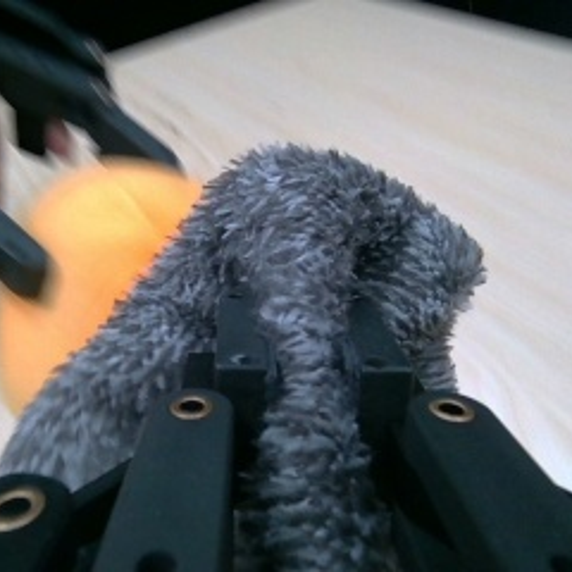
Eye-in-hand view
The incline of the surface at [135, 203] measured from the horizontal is 14°.
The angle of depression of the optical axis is 44°.
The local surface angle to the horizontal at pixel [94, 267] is 32°.
